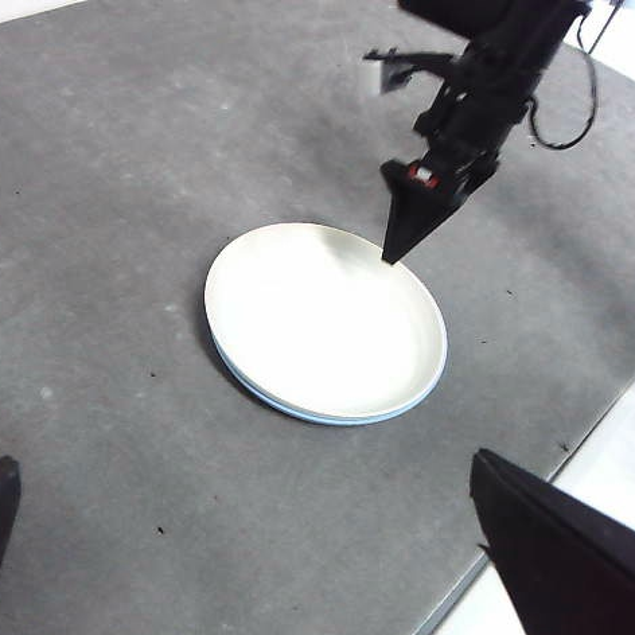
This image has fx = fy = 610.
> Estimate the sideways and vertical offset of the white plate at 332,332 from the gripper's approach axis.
7.1 centimeters to the right; 11.8 centimeters down
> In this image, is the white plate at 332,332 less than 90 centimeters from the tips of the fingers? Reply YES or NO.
YES
